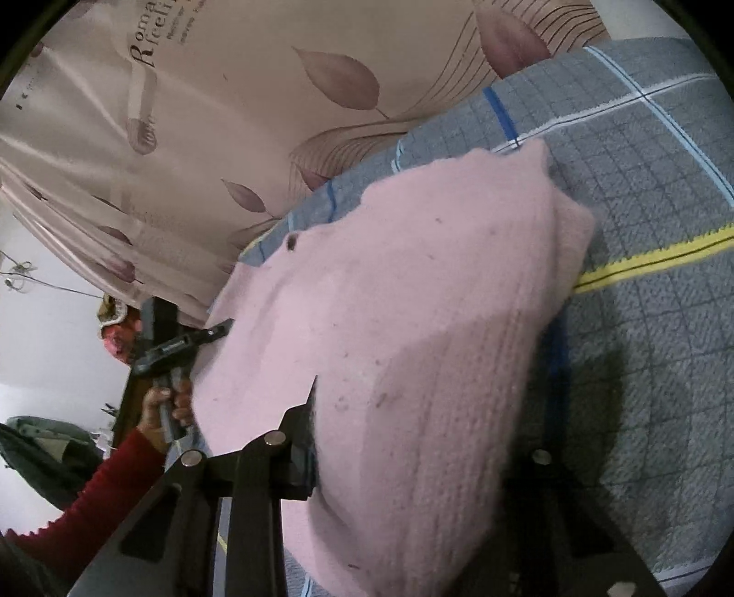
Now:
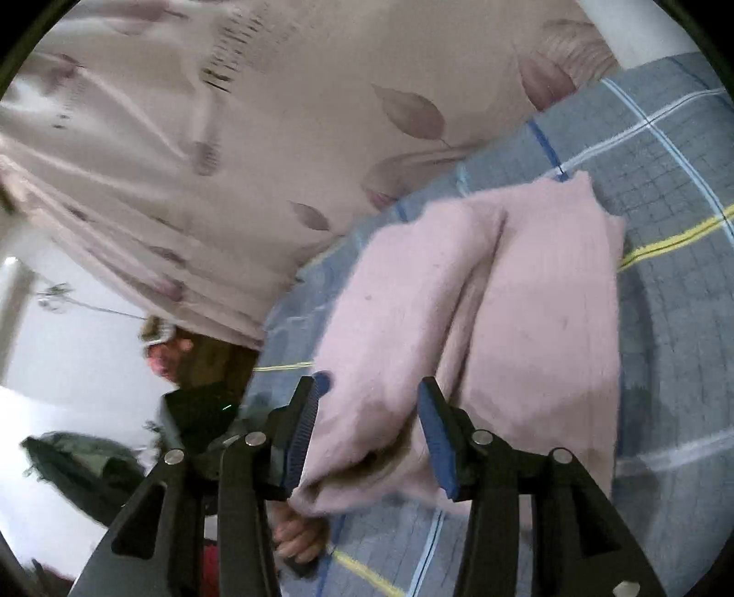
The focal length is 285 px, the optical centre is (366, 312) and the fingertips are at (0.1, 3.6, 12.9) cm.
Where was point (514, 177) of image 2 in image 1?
[456, 151]
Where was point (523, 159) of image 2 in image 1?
[470, 130]
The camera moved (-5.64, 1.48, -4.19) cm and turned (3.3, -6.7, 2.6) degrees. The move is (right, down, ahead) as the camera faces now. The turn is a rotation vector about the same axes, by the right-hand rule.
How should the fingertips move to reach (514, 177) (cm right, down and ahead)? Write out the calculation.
In image 1: (456, 151)
Lens distortion: too large to triangulate
Depth ~ 21.8 cm
Right of the camera ~ 13.8 cm
Down from the camera ~ -12.6 cm
From the fingertips = (right, down, depth) - fingertips = (13.8, -12.6, 21.8) - (0.1, 3.6, 12.9) = (13.7, -16.2, 8.9) cm
Would closing now pinch that exact spot? no
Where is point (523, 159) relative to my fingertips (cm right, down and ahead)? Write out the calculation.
In image 1: (470, 130)
Lens distortion: too large to triangulate
Depth ~ 21.2 cm
Right of the camera ~ 15.0 cm
Down from the camera ~ -14.6 cm
From the fingertips = (right, down, depth) - fingertips = (15.0, -14.6, 21.2) - (0.1, 3.6, 12.9) = (14.9, -18.2, 8.3) cm
Would closing now pinch that exact spot? no
